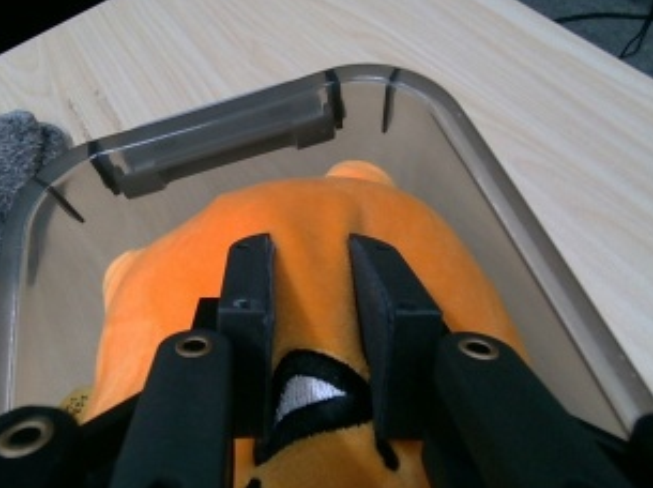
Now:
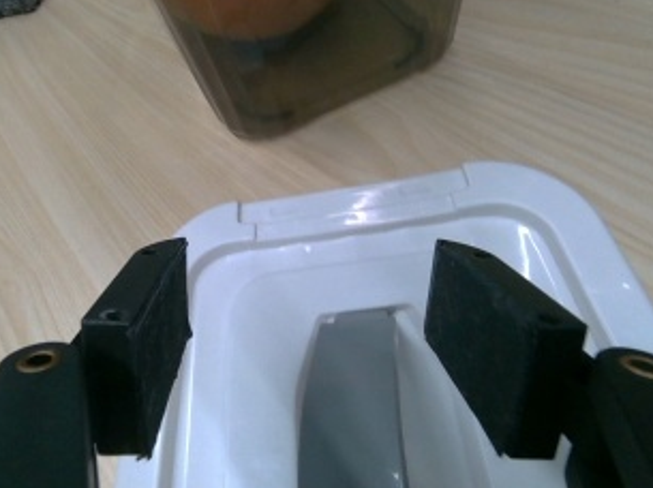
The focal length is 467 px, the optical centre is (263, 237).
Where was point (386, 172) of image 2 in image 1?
out of view
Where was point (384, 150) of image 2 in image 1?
out of view
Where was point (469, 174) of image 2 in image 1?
out of view
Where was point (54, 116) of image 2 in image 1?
out of view
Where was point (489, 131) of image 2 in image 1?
out of view
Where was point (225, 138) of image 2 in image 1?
out of view
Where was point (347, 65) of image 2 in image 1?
out of view
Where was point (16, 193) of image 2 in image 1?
out of view
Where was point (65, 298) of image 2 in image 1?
out of view
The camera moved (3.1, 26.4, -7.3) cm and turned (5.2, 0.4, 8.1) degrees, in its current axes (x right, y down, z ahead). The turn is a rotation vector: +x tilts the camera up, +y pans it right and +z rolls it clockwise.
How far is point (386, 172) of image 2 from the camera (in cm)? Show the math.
Match in image 1: out of view, so can't triangulate
Depth: about 20.5 cm
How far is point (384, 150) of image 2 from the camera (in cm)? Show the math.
Match in image 1: out of view, so can't triangulate
Depth: about 21.2 cm
